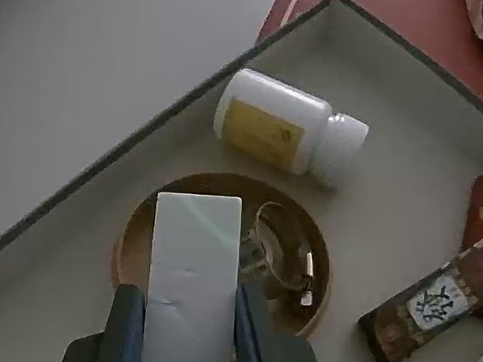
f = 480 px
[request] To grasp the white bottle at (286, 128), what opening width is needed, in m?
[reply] 0.034 meters
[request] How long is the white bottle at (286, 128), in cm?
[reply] 6.1 centimeters
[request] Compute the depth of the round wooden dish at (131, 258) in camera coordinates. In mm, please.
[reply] 178 millimeters
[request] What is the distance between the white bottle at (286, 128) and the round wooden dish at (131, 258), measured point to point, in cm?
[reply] 8.1 centimeters
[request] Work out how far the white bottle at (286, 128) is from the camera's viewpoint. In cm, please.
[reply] 19.3 centimeters
